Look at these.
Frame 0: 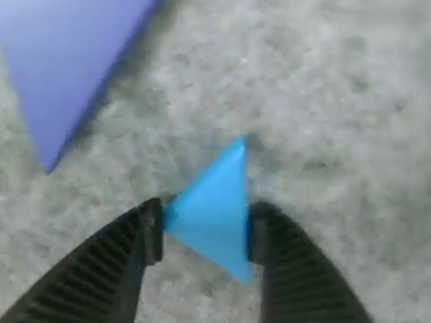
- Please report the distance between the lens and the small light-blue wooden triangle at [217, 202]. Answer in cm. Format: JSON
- {"result_cm": 11.1}
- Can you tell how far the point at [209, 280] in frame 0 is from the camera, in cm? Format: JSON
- {"result_cm": 13.7}
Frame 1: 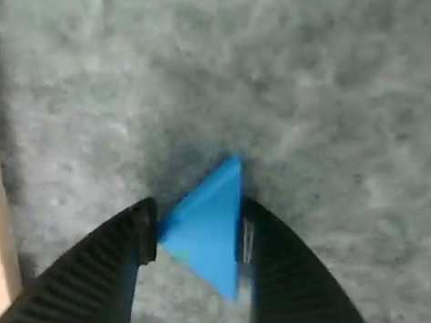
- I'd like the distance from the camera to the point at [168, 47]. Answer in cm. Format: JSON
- {"result_cm": 9.6}
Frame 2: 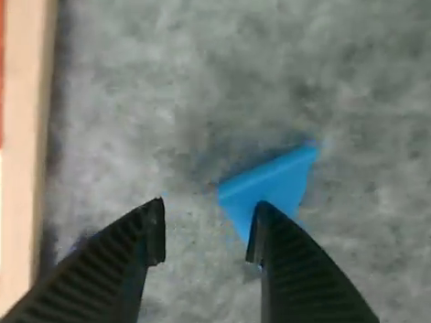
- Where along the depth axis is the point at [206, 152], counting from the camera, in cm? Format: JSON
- {"result_cm": 12.3}
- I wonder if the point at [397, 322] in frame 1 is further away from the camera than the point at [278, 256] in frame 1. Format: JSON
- {"result": true}
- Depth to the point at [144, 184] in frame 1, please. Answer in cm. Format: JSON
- {"result_cm": 11.5}
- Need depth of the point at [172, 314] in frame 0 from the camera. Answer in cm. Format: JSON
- {"result_cm": 14.5}
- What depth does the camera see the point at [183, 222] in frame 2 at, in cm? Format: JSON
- {"result_cm": 13.4}
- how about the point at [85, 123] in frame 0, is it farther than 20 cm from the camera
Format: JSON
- {"result": false}
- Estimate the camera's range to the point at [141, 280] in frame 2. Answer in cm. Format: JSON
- {"result_cm": 10.7}
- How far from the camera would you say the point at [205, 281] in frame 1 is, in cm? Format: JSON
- {"result_cm": 13.3}
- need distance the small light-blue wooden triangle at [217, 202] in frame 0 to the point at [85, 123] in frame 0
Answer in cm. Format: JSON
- {"result_cm": 4.2}
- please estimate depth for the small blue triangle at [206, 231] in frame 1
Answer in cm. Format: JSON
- {"result_cm": 11.3}
